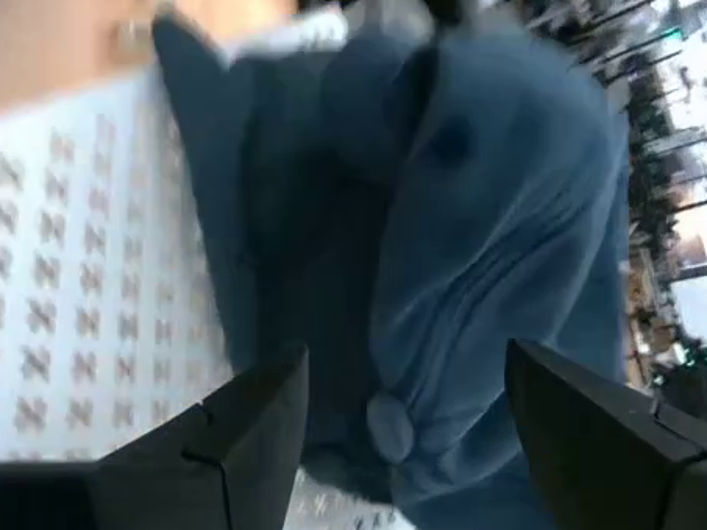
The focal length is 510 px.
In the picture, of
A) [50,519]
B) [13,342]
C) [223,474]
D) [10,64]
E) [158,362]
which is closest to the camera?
[50,519]

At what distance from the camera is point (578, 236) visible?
12.7 cm

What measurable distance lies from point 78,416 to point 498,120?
0.409 ft

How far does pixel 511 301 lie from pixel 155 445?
98 millimetres

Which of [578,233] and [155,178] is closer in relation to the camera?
[578,233]

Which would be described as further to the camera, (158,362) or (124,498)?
(158,362)

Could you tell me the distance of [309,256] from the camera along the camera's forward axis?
15.2cm

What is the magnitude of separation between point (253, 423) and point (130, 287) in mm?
88

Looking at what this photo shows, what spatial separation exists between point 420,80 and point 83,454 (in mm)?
123

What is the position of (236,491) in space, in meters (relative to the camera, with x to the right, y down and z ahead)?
(-0.014, 0.028, 0.061)

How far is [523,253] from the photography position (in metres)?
0.131

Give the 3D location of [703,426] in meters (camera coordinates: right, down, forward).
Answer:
(0.047, 0.022, 0.066)

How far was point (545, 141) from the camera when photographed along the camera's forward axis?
0.125 metres

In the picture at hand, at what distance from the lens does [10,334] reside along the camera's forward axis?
0.111 meters

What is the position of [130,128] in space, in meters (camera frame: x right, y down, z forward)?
(-0.067, -0.041, 0.151)

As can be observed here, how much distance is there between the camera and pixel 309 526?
176 mm

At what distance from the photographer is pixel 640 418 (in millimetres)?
68

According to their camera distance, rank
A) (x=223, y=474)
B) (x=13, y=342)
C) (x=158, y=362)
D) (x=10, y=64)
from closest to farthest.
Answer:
(x=223, y=474) < (x=13, y=342) < (x=158, y=362) < (x=10, y=64)

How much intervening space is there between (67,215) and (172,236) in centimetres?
3.0

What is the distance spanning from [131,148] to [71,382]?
2.74 inches

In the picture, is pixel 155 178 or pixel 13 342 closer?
pixel 13 342

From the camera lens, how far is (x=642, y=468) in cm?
6.2

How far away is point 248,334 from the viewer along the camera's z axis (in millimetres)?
160
